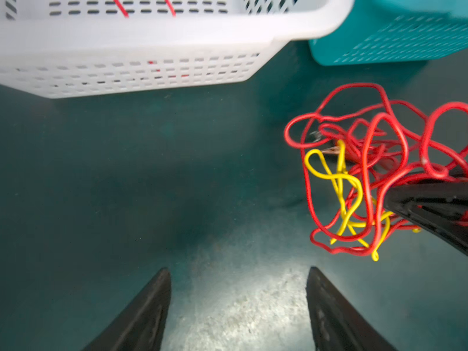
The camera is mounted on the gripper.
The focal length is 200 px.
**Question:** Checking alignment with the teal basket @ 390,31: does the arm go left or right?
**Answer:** Right

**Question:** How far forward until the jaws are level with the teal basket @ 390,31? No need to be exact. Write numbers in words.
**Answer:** Thirteen centimetres

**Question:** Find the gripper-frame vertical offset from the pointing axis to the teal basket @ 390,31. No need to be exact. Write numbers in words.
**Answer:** Up by eleven centimetres

